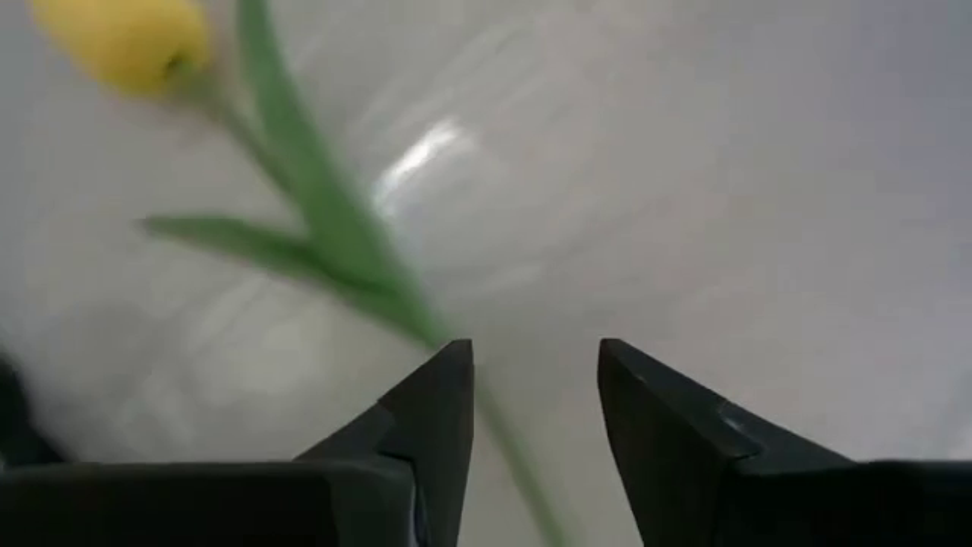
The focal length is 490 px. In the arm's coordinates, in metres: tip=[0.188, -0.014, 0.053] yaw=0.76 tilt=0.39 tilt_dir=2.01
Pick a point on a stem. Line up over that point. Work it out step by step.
Stem: at (523, 471)
Going straight down, the gripper lands at: (496, 334)
Offset right in the image ~ 0.010 m
Offset up in the image ~ -0.051 m
Image right, in the arm's axes = (cos(yaw), sin(yaw)) = (cos(0.76), sin(0.76)) = (0.725, 0.689)
Image up, in the arm's axes = (-sin(yaw), cos(yaw)) = (-0.689, 0.725)
Move = offset right * image right + offset up * image up = 0.010 * (0.725, 0.689) + (-0.051) * (-0.689, 0.725) = (0.042, -0.030) m
Goal = tip + move = (0.188, -0.014) + (0.042, -0.030) = (0.230, -0.044) m
Length of the move = sqrt(0.042**2 + (-0.030)**2) = 0.052 m
Lined up before the move (within 0.02 m)? 0.052 >= 0.02, so no
